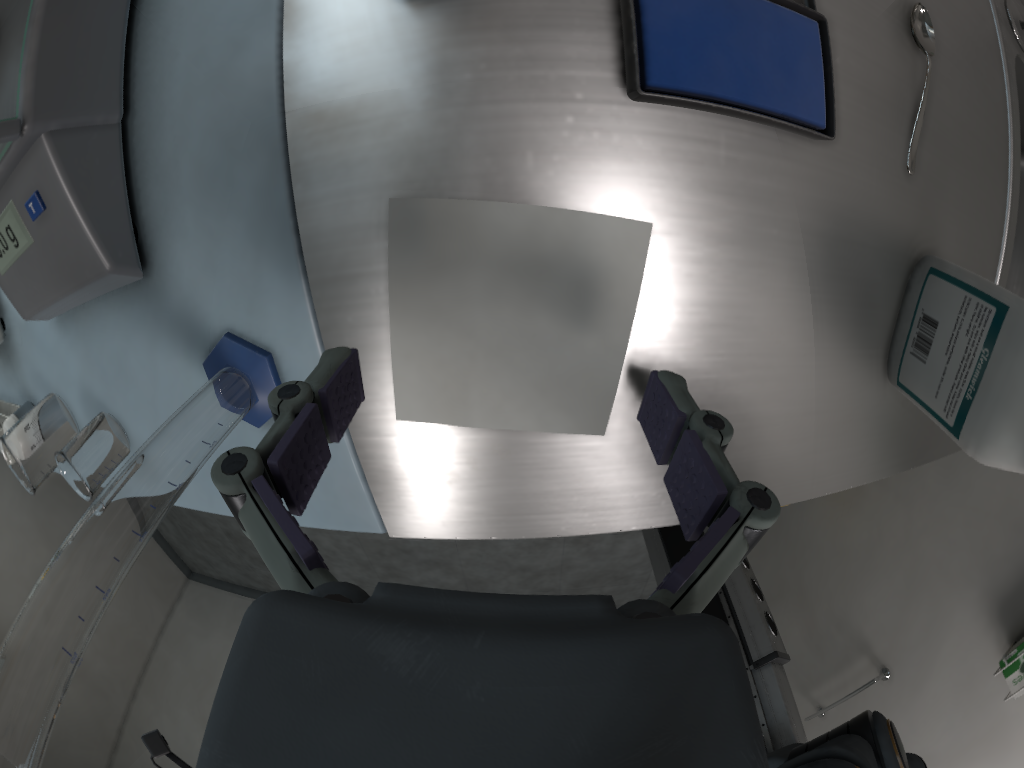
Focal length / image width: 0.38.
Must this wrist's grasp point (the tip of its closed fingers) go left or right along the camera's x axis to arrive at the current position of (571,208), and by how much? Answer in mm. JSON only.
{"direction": "right", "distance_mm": 29}

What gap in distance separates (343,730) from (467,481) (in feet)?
0.686

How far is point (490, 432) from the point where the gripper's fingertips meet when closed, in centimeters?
8.2

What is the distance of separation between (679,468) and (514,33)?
180 mm

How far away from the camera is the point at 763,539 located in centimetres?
142.3

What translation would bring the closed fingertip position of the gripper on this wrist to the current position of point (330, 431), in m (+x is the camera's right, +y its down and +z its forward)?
(-0.057, 0.016, -0.023)

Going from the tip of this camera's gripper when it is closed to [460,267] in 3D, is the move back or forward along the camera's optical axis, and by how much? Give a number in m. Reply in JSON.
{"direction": "forward", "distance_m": 0.029}

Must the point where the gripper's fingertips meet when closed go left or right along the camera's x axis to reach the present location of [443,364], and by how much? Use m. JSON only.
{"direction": "left", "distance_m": 0.032}

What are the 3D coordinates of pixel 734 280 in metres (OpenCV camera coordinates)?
(0.114, -0.053, 0.170)

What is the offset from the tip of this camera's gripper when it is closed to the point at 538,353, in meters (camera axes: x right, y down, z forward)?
(0.016, -0.015, 0.052)

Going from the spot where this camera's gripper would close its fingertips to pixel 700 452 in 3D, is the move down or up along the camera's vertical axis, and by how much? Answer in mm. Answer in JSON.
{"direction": "down", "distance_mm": 20}

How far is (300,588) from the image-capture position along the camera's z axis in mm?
62

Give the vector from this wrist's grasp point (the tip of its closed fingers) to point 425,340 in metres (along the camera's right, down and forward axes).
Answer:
(-0.040, -0.021, 0.048)

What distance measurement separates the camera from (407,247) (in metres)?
0.164

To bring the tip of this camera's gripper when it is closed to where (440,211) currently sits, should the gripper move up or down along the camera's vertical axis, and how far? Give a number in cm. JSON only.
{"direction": "up", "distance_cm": 7.5}

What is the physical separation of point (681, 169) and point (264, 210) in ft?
0.658

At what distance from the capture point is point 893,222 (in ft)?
0.467

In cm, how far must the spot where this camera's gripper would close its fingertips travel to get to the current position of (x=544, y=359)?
5.8

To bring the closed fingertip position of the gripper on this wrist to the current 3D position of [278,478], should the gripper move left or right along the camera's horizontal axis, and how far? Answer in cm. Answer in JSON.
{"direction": "left", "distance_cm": 5.7}

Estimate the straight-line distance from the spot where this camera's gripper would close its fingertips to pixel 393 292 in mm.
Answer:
77
